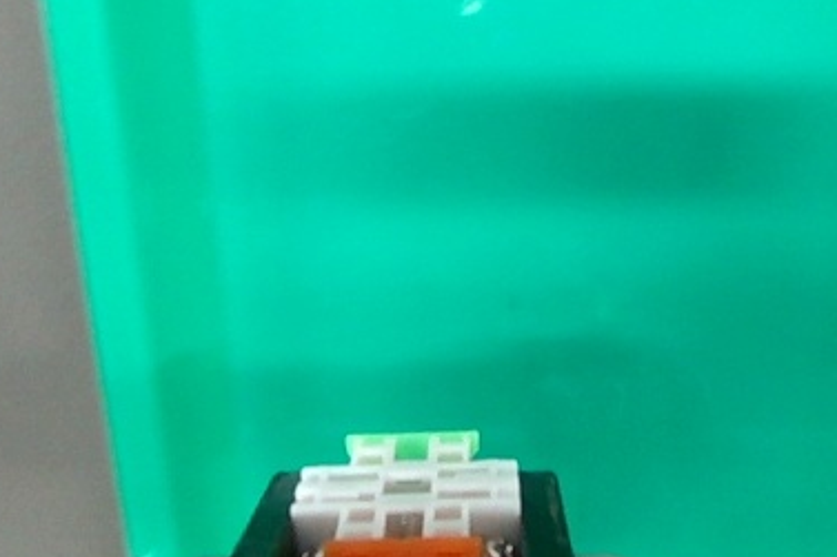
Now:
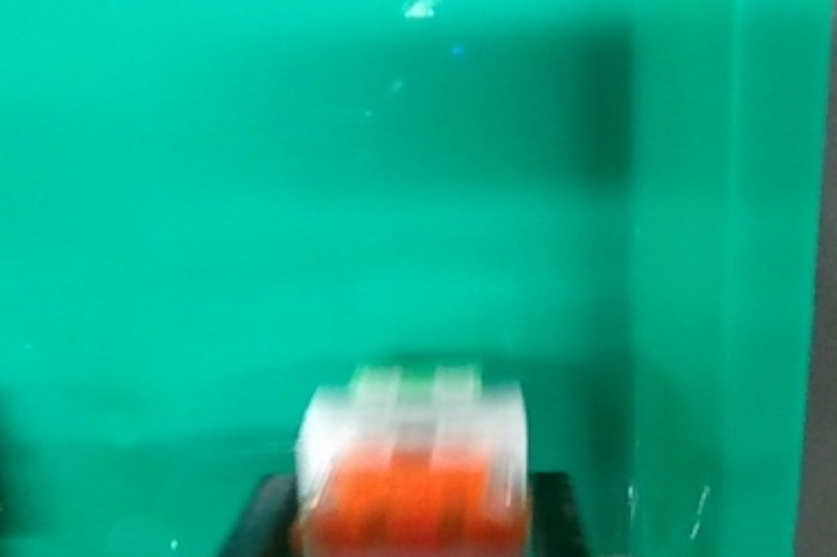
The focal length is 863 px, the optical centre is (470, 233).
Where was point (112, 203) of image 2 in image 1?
[632, 127]
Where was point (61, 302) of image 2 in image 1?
[576, 200]
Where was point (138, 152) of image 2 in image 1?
[661, 90]
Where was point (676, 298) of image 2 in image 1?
out of view
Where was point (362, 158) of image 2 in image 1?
[824, 103]
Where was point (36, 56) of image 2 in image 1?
[603, 17]
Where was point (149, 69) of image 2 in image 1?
[683, 31]
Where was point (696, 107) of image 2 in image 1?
out of view
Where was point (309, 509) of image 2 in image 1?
moved
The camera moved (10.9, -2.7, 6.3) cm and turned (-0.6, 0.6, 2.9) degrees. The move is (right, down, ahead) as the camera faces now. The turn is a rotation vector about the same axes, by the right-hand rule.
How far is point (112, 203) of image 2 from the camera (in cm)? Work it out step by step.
Same point in image 1: (632, 127)
Lens distortion: small
Corrected for the turn = (632, 127) rotated by (0.6, -0.6, -2.9) degrees = (617, 110)
Parallax in x = 617 - 112 = 505 px
Pixels from centre = 617 - 470 = 147 px
Depth = (focal length * move right - pixels from centre * move ahead) / parallax = (863 * 10.9 - 147 * 6.3) / 505 = (9406.7 - 926.1) / 505 = 8480.6 / 505 = 16.8 cm
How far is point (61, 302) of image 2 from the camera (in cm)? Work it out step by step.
Same point in image 1: (576, 200)
Lens distortion: small
Corrected for the turn = (576, 200) rotated by (0.6, -0.6, -2.9) degrees = (565, 186)
Parallax in x = 565 - 61 = 504 px
Pixels from centre = 565 - 470 = 95 px
Depth = (focal length * move right - pixels from centre * move ahead) / parallax = (863 * 10.9 - 95 * 6.3) / 504 = (9406.7 - 598.5) / 504 = 8808.2 / 504 = 17.5 cm
